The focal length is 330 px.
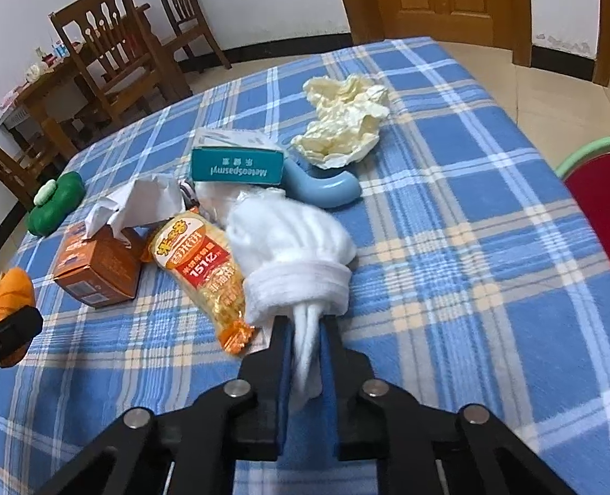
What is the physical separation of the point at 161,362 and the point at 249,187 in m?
0.109

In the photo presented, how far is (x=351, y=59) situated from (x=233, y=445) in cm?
36.5

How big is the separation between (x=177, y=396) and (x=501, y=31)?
78.54 inches

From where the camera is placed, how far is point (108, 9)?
3.039 feet

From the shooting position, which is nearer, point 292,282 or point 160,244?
point 292,282

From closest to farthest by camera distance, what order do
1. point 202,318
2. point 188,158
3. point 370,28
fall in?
point 202,318 → point 188,158 → point 370,28

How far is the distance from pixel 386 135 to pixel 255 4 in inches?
81.33

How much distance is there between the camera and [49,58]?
1.287 m

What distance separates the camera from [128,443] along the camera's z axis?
56 mm

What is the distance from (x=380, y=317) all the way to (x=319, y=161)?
101mm

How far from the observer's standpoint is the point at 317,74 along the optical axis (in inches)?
12.45

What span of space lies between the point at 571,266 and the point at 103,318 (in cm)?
28.3

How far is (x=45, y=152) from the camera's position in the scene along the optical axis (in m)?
1.266

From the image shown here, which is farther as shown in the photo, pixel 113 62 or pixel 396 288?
pixel 113 62

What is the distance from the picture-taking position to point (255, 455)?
6.6cm

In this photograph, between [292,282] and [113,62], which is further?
[113,62]

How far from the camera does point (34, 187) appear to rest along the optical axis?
4.080 ft

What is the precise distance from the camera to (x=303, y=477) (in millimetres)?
109

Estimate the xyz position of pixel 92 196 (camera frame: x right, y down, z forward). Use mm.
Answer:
(-243, -58, 317)

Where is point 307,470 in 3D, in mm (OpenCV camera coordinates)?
(1, 90, 111)

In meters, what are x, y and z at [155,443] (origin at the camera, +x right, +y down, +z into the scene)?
(-0.035, 0.047, 0.062)

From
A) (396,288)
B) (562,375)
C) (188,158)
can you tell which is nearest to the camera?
(562,375)

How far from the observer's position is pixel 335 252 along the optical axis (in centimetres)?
13.7
